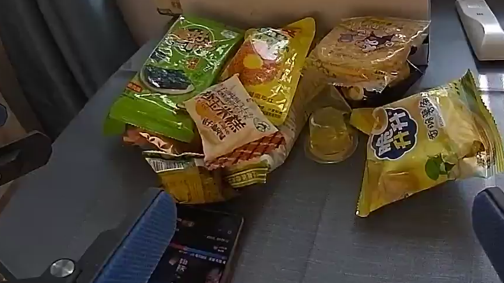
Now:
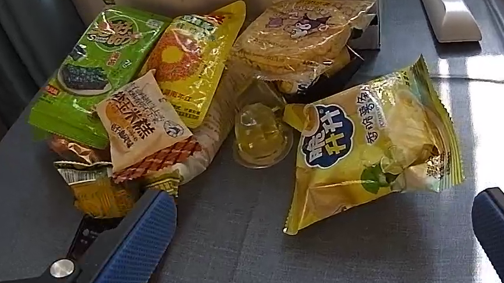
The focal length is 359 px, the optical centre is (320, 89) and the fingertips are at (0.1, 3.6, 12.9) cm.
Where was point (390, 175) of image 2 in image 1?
[448, 164]
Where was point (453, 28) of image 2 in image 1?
[491, 48]
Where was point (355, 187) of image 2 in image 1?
[420, 174]
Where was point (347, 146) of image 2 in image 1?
[412, 142]
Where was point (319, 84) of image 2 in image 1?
[385, 91]
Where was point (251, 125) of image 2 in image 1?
[321, 127]
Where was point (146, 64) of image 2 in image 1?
[227, 69]
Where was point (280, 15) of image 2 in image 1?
[349, 32]
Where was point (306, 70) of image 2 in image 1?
[378, 78]
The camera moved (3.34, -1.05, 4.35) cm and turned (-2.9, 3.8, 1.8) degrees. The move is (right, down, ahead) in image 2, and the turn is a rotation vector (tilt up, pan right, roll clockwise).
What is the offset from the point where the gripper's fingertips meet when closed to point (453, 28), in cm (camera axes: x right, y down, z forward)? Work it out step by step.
Match in image 1: (491, 48)
Lens distortion: too large to triangulate
Depth ≈ 32.3 cm
Right of the camera ≈ 12.7 cm
Down from the camera ≈ -5.8 cm
From the fingertips = (right, down, depth) − fingertips = (12.7, -5.8, 32.3) − (0.1, 3.6, 12.9) = (12.6, -9.4, 19.4) cm
Would the fingertips close on that exact spot? no
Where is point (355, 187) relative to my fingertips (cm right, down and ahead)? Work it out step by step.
Match in image 1: (420, 174)
Lens distortion: too large to triangulate
Depth ≈ 19.0 cm
Right of the camera ≈ 1.9 cm
Down from the camera ≈ 5.4 cm
From the fingertips = (right, down, depth) − fingertips = (1.9, 5.4, 19.0) − (0.1, 3.6, 12.9) = (1.8, 1.8, 6.1) cm
Would the fingertips close on that exact spot? no
